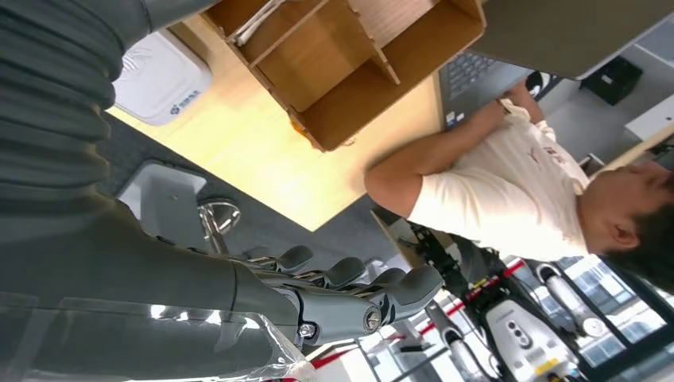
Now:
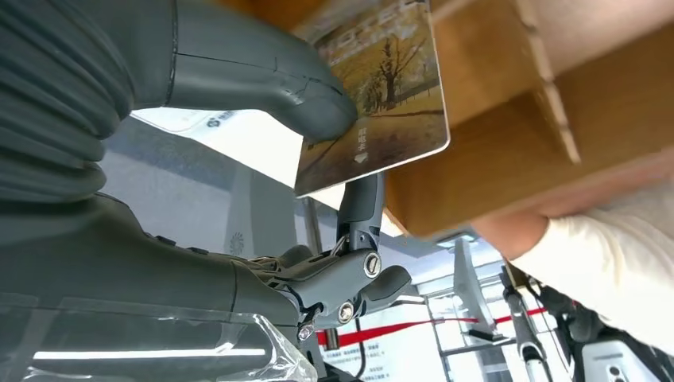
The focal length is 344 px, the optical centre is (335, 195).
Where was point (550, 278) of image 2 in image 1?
[434, 221]
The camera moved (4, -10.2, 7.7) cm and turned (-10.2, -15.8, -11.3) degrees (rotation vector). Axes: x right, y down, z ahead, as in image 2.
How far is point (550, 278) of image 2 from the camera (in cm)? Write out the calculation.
Match in image 1: (434, 221)
Lens distortion: small
With the camera's turn undone = (434, 221) rotated by (10.2, 15.8, 11.3) degrees = (546, 191)
Disparity in y = 191 - 278 = -87 px
Pixels from centre = 191 - 195 = -4 px
Depth = (focal length * move down - pixels from centre * move ahead) / disparity = (344 * (-10.2) - (-4) * 7.7) / (-87) = (-3508.8 - (-30.8)) / (-87) = -3478 / (-87) = 40.0 cm
